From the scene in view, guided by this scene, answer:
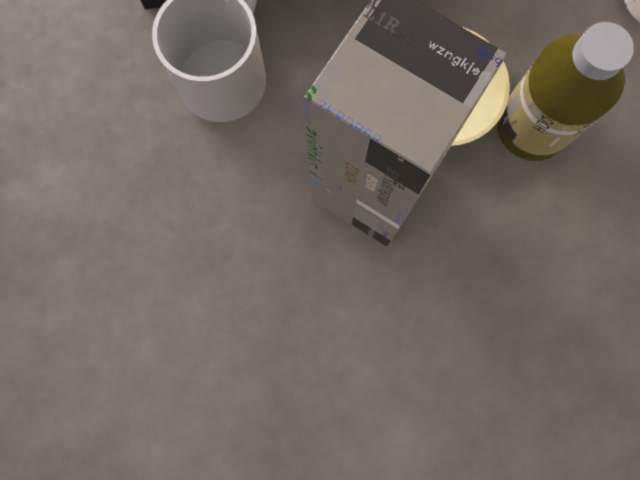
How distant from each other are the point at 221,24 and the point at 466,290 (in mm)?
271

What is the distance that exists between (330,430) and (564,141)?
0.863 feet

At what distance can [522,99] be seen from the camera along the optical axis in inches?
16.84

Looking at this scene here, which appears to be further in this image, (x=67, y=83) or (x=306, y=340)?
(x=67, y=83)

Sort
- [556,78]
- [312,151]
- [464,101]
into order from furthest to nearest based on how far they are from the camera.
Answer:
[556,78], [312,151], [464,101]

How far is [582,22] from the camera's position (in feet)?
1.657

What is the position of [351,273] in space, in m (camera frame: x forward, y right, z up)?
(0.471, 0.024, -0.025)

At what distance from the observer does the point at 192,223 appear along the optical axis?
1.570 ft

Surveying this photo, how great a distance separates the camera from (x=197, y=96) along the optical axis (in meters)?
0.445

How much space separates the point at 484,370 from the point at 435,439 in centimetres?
6.1

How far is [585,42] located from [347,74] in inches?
6.44

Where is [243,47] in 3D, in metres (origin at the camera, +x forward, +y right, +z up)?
(0.499, -0.061, 0.152)

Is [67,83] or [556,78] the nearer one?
[556,78]

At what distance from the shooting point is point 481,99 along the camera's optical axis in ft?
1.590

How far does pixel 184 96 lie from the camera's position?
0.462 meters

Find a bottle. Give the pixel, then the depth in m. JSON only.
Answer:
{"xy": [566, 91], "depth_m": 0.387}

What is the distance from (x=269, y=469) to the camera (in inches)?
17.60

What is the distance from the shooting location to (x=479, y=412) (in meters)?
0.453
